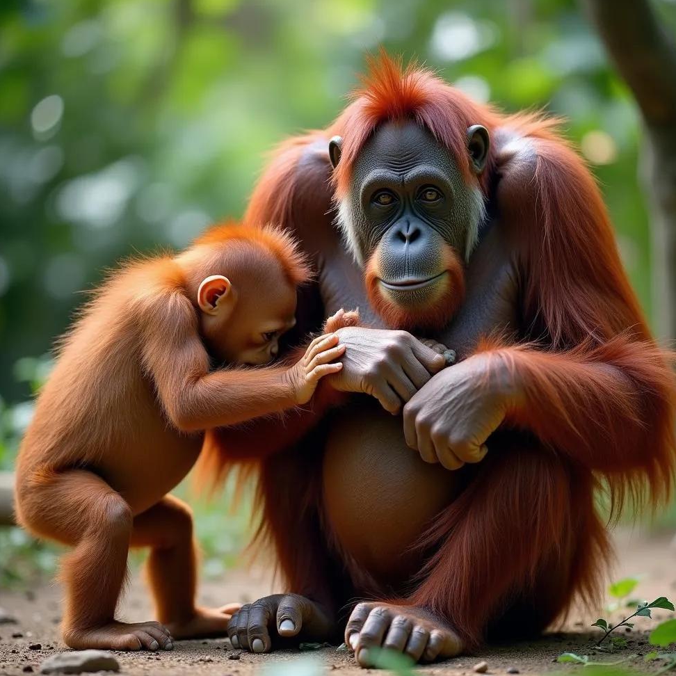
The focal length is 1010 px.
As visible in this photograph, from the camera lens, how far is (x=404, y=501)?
396 cm

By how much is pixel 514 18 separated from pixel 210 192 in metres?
4.04

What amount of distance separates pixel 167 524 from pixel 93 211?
8452 millimetres

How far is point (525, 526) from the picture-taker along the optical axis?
369 centimetres

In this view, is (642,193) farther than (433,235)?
Yes

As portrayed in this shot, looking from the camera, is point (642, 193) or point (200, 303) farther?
point (642, 193)

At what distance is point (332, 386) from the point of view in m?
3.98

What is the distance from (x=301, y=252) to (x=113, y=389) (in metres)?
1.11

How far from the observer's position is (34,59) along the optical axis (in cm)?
1133

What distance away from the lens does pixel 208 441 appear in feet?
14.7

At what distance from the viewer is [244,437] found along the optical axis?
170 inches

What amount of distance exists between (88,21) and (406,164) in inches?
373

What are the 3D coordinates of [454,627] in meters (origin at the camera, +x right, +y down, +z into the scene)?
(0.42, 1.06, 3.68)

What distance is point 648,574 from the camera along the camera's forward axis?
5.97m

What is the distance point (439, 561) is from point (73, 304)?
9126 mm

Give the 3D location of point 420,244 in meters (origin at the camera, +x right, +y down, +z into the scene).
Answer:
(0.32, -0.37, 3.96)

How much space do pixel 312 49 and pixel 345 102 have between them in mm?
2673

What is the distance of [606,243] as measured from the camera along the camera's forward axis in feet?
13.8

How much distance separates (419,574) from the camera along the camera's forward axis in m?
3.93

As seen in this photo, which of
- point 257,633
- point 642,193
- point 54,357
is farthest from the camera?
point 642,193

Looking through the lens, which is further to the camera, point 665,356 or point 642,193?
point 642,193

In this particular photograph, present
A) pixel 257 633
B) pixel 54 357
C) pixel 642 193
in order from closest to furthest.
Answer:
pixel 257 633 → pixel 54 357 → pixel 642 193

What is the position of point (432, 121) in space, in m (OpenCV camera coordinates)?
(0.38, -0.88, 4.10)
